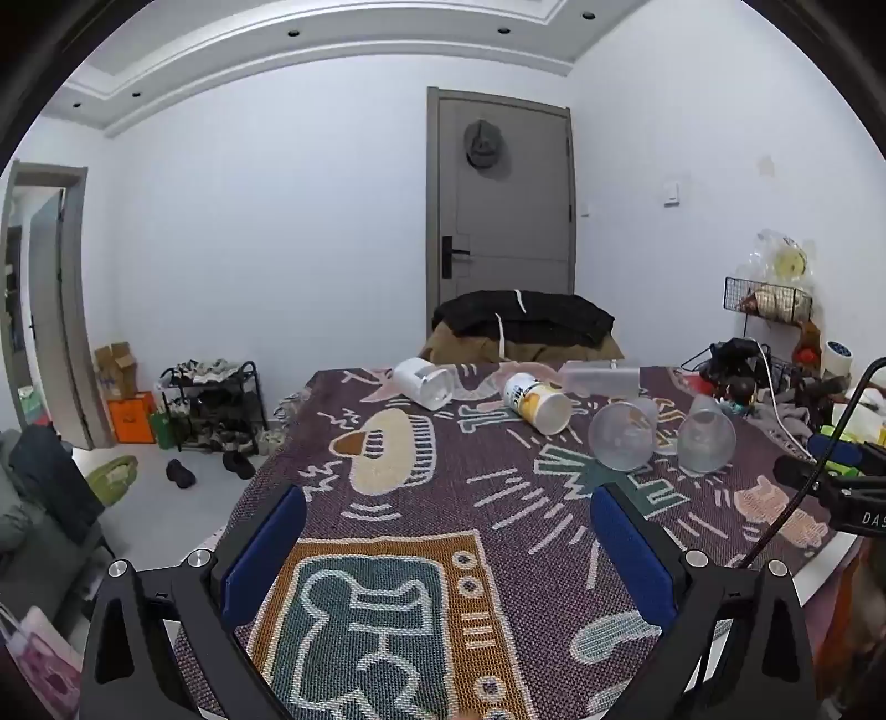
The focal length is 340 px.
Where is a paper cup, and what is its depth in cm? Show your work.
Pixel: (536, 402)
Edges: (523, 419), (551, 386)
Size in pixels = sqrt((551 - 523)^2 + (419 - 386)^2) = 43 px
Actual size ≈ 6.2 cm
Depth = focal length * actual size / size in pixels = 340 * 6.2 / 43 = 49.0 cm
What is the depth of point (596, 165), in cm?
145.4
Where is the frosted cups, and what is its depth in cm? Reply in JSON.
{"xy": [623, 435], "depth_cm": 37.9}
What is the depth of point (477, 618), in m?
0.205
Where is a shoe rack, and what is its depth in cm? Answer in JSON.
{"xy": [212, 405], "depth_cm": 163.3}
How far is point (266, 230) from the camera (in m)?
1.577
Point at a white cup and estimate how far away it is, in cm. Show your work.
Pixel: (424, 382)
Edges: (395, 367), (452, 397)
Size in pixels = sqrt((452 - 395)^2 + (397 - 367)^2) = 64 px
Actual size ≈ 11.1 cm
Depth = focal length * actual size / size in pixels = 340 * 11.1 / 64 = 59.0 cm
